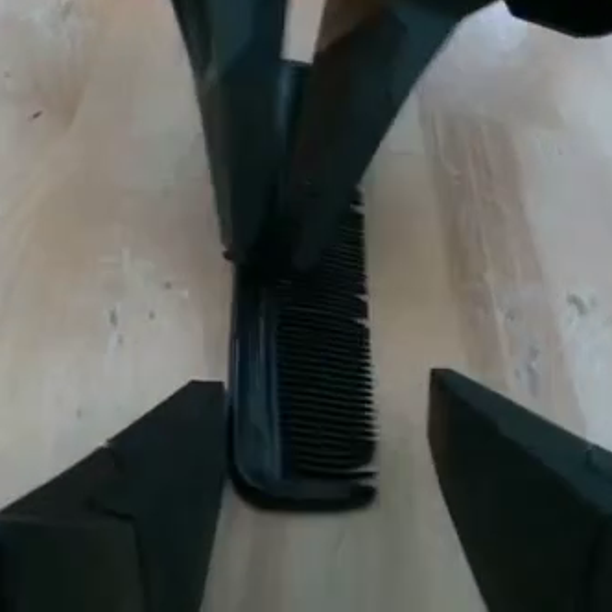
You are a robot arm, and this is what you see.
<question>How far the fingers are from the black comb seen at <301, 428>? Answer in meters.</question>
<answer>0.009 meters</answer>
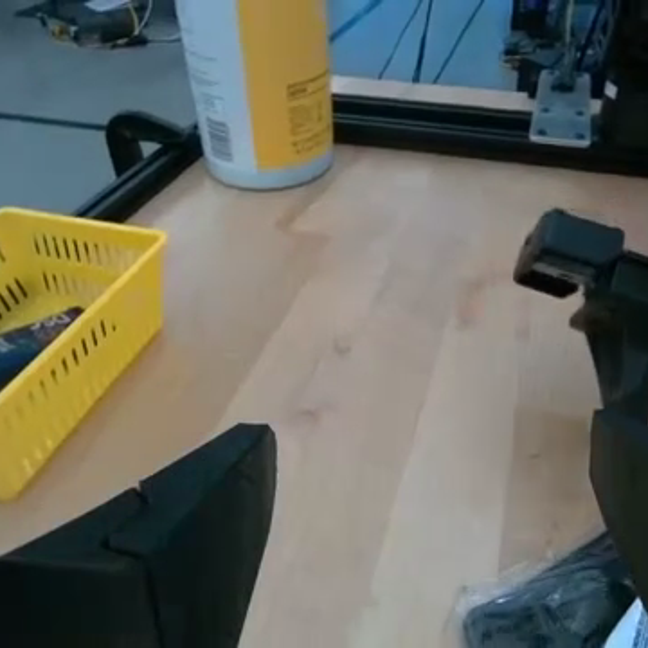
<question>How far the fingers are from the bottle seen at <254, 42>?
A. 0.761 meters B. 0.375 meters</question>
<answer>B. 0.375 meters</answer>
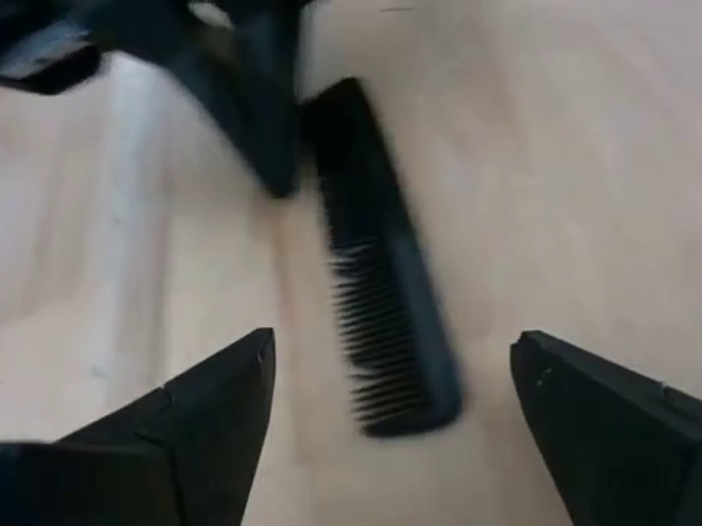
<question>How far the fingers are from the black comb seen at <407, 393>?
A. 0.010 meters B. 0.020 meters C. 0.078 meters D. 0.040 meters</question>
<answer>B. 0.020 meters</answer>
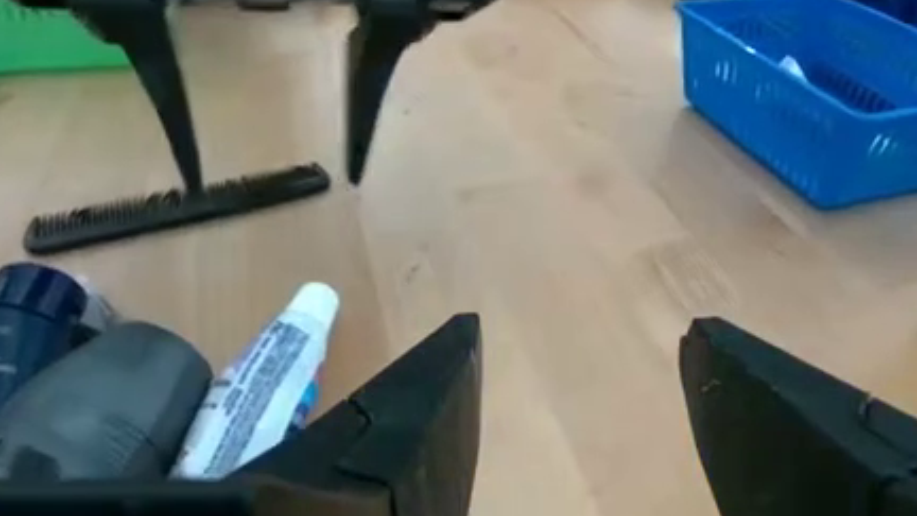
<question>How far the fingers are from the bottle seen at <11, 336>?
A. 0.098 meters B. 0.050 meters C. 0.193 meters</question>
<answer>C. 0.193 meters</answer>
